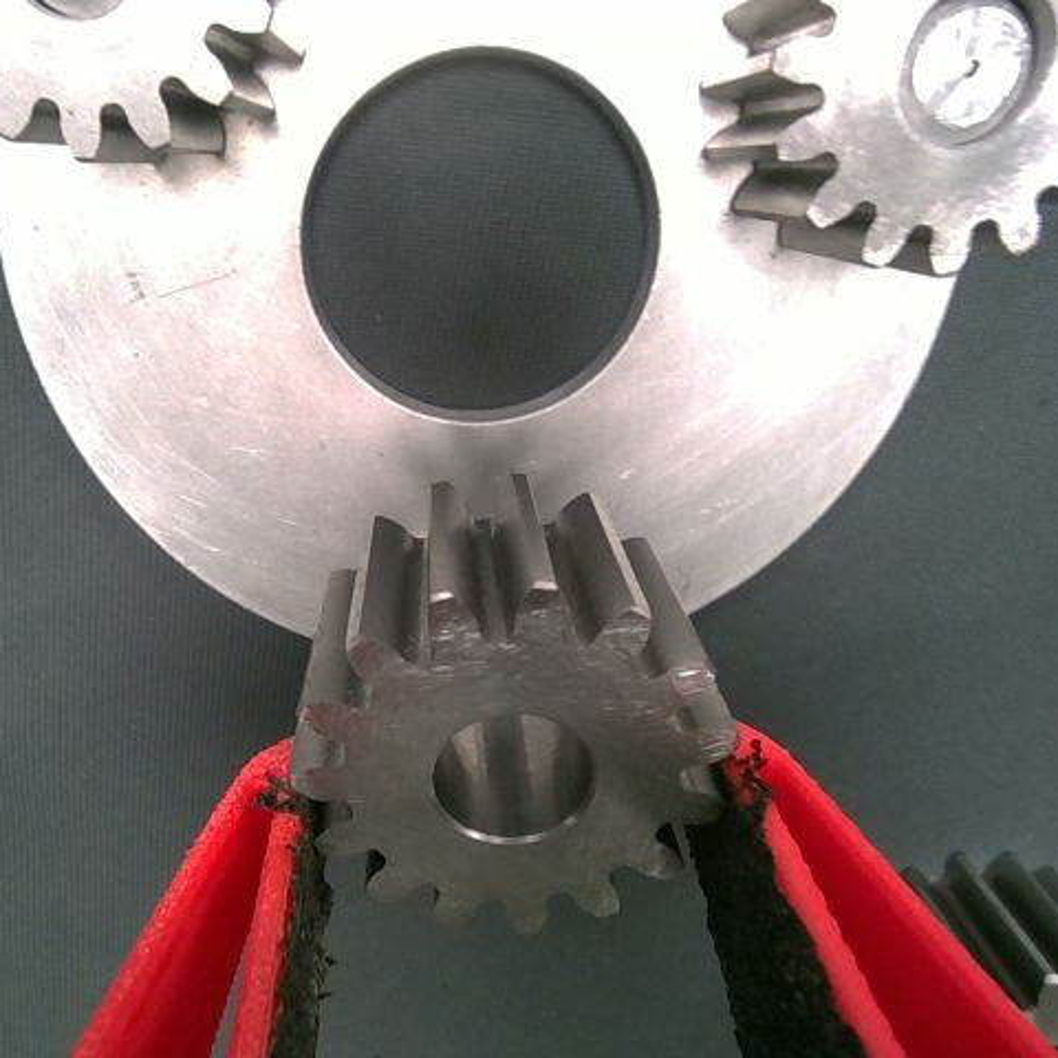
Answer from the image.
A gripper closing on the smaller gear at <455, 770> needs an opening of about 3.9 cm.
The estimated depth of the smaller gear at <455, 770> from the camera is 8.5 cm.
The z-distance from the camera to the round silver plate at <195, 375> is 12.5 cm.
